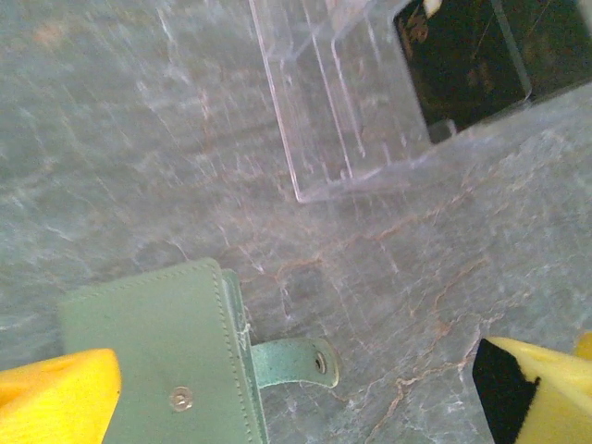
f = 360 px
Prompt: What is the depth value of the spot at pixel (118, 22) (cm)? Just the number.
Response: 20.8

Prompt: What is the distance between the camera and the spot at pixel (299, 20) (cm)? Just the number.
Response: 25.5

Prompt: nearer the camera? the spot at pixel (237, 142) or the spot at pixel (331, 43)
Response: spot at pixel (237, 142)

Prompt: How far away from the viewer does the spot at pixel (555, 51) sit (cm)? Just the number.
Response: 16.3

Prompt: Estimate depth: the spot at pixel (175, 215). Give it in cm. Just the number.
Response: 19.3

